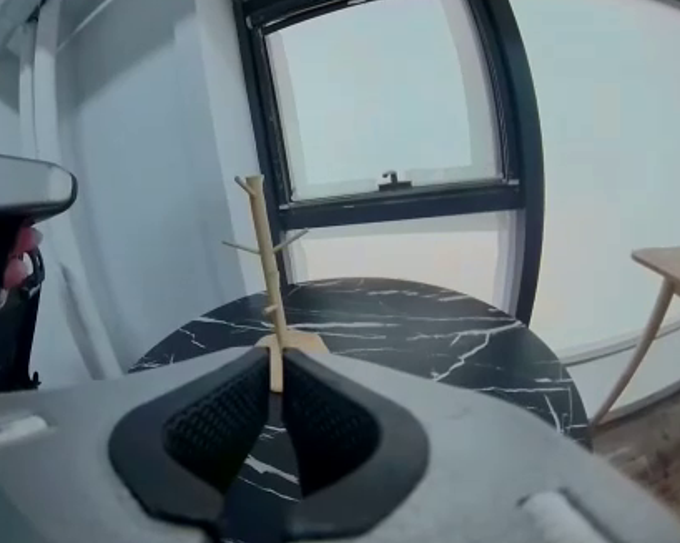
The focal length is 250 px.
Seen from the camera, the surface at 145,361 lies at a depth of 45 centimeters.
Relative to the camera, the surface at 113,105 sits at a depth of 53 centimeters.
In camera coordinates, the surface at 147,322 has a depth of 91 centimeters.
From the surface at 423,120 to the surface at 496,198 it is 37 centimeters.
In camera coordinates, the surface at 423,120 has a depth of 80 centimeters.
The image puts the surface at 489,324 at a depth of 50 centimeters.
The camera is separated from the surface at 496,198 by 81 centimeters.
